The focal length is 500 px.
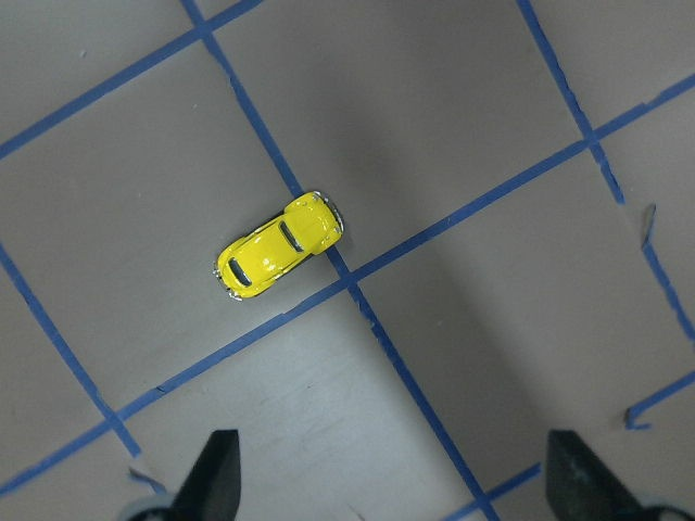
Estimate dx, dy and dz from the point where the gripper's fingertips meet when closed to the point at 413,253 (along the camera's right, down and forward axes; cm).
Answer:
(4.0, -6.4, 26.7)

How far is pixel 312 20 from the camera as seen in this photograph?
403 millimetres

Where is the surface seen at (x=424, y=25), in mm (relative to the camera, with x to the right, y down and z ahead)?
(58, -190, 407)

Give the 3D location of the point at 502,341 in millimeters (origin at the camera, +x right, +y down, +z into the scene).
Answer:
(131, 71, 439)

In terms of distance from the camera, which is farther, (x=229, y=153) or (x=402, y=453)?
(x=402, y=453)

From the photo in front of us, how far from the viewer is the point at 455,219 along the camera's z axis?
426 millimetres

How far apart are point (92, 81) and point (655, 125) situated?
466 mm

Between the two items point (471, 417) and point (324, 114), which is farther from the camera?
point (471, 417)

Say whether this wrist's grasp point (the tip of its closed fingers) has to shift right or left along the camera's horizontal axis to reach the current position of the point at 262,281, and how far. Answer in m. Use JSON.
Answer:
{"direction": "left", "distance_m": 0.084}

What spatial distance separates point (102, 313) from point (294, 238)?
17.9cm

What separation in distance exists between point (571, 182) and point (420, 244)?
0.139m

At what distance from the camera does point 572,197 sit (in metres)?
0.428

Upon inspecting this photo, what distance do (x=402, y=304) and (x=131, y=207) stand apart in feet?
0.785

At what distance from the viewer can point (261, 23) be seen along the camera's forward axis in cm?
40.2

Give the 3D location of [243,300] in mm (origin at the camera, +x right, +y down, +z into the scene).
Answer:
(-92, 34, 426)

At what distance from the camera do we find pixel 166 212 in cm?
41.5

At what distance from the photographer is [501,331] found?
1.438ft

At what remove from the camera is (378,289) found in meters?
0.430

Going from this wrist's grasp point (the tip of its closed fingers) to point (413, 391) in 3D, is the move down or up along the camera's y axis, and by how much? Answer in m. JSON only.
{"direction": "down", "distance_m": 0.057}

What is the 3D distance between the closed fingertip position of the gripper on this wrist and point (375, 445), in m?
0.304

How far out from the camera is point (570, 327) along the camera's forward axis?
1.446ft

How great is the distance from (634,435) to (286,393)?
1.041ft

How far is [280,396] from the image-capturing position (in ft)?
1.431

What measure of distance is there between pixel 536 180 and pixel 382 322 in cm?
17.8
